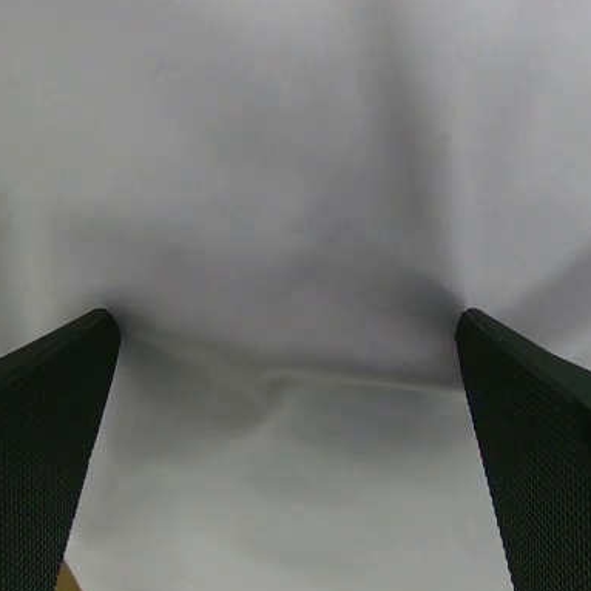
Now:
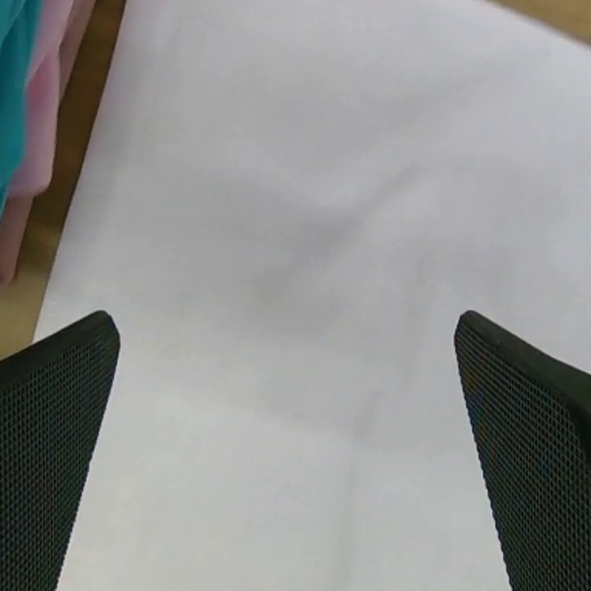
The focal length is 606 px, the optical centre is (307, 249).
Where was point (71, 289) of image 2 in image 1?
out of view
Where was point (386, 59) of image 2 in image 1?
out of view
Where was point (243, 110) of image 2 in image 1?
out of view
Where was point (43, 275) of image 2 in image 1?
out of view
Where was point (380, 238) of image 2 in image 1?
out of view
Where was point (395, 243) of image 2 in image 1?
out of view
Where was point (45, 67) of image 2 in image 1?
out of view
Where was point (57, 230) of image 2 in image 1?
out of view
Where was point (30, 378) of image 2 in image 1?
on the gripper
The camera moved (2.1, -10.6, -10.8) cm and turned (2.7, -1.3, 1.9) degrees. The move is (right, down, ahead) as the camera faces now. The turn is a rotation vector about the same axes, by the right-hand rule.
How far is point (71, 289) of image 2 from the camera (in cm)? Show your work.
Match in image 1: out of view, so can't triangulate
Depth by eye ≈ 23.4 cm
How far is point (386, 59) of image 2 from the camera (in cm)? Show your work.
Match in image 1: out of view, so can't triangulate
Depth by eye ≈ 21.3 cm
